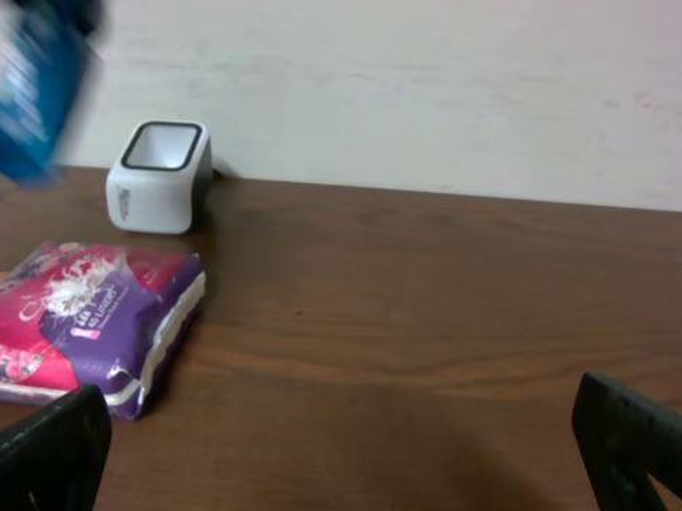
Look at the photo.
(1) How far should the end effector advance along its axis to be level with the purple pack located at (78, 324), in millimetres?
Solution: Approximately 162 mm.
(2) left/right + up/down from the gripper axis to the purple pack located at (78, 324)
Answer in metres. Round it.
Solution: Left: 0.15 m, down: 0.08 m.
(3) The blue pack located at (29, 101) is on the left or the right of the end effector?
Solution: Left.
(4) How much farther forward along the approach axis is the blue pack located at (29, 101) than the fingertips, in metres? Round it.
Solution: Approximately 0.11 m.
